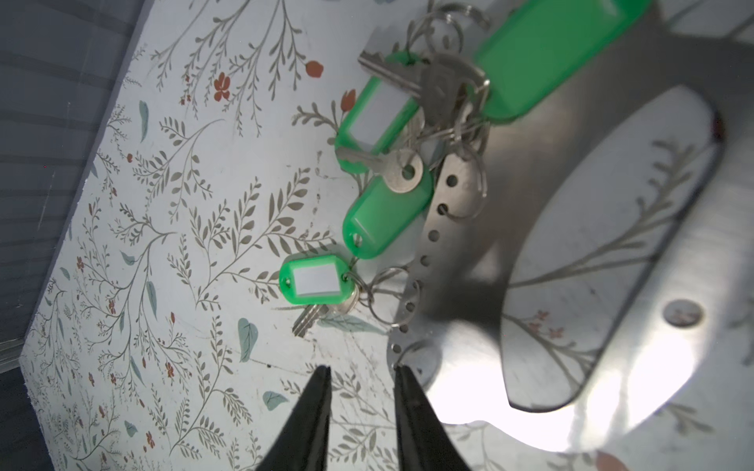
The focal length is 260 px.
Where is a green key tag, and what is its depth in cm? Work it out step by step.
Position in the image: (315, 282)
Edges: (316, 257), (317, 303)
Span in pixels = √((317 - 316)² + (303 - 257)²) = 46 px
Actual span ≈ 2.2 cm
Depth = focal length × actual span / span in pixels = 260 × 2.2 / 46 = 12.4 cm
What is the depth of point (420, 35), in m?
0.096
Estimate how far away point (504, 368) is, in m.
0.098
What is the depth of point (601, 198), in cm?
7.9
